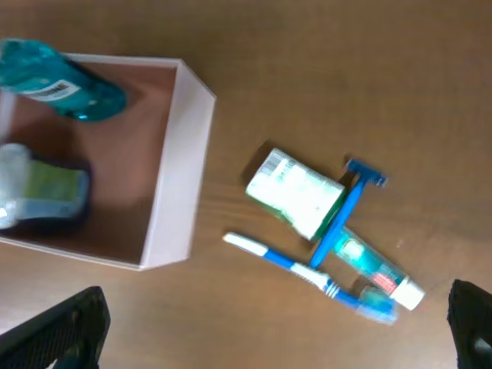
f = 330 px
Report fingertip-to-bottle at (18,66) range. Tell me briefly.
I estimate 31.8 cm.
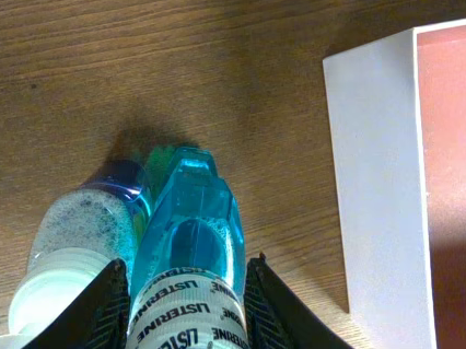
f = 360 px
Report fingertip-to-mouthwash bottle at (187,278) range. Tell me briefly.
I estimate 0.5 cm.
